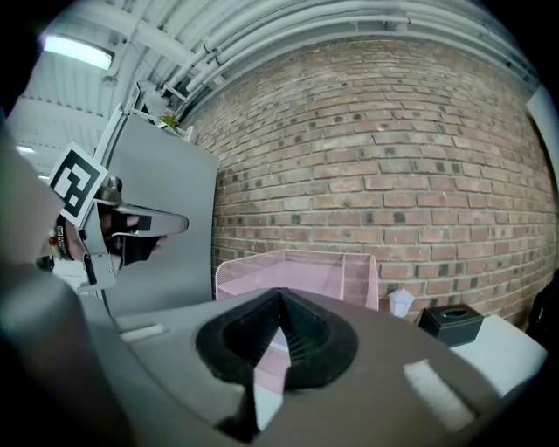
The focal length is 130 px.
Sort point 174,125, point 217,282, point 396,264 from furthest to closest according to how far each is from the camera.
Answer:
point 174,125 > point 396,264 > point 217,282

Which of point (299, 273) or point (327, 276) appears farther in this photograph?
point (299, 273)

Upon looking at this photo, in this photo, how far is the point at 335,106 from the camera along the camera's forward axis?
45.0cm

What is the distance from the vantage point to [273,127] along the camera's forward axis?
0.59m

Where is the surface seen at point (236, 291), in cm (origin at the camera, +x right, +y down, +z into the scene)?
(-8.3, 13.3, 23.4)

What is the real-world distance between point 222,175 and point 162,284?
64.9 cm

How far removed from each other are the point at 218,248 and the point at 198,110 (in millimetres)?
1622

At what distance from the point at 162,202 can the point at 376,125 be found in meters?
0.89

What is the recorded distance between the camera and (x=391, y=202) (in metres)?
0.36

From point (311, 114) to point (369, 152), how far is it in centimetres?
31.8

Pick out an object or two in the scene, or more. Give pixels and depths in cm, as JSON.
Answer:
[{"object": "organizer", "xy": [298, 263], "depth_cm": 49.1}]

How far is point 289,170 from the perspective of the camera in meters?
0.54

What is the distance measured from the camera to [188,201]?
52.8 centimetres

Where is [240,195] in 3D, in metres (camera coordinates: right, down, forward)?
(-0.197, -0.136, 0.653)

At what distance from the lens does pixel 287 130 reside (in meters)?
0.55

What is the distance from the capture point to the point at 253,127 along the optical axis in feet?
2.15

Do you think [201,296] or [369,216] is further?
[201,296]

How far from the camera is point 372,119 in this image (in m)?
0.38
